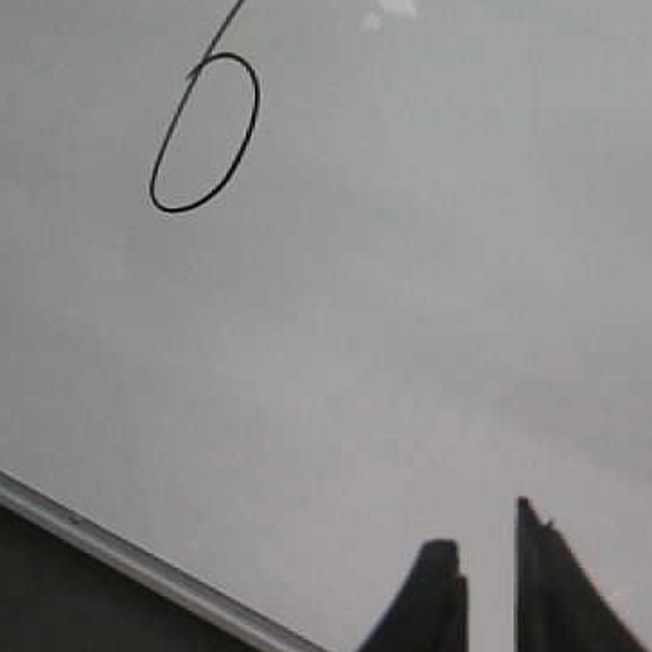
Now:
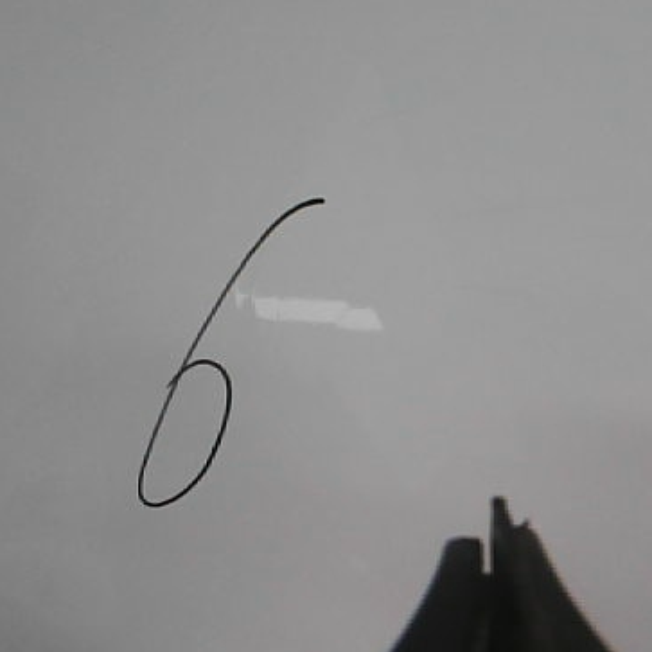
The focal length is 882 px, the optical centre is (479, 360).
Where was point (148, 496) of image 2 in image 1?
[162, 200]
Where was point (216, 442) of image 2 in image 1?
[240, 150]
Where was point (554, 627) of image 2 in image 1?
on the gripper
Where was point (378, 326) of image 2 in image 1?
[437, 46]
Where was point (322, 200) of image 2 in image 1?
out of view
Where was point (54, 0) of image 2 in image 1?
out of view
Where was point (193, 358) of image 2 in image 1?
[217, 48]
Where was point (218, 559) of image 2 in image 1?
[234, 280]
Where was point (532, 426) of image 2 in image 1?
[599, 199]
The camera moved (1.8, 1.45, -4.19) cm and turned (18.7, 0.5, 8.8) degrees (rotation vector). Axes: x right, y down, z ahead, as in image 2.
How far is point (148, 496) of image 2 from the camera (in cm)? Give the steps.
Match in image 1: (162, 200)
Lens distortion: small
Without the rotation = (162, 200) rotated by (-18.7, -0.5, -8.8) degrees = (154, 541)
Disparity in y = 541 - 496 = 45 px
Pixels from centre = 541 - 360 = 181 px
Depth = (focal length · move down - pixels from centre · move ahead) / disparity = (882 · 1.45 - 181 · (-4.19)) / 45 = (1278.9 - (-758.39)) / 45 = 2037.29 / 45 = 45.3 cm
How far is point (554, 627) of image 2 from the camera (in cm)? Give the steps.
Match in image 1: it moves with the camera, so can't triangulate
Depth ≈ 8.8 cm
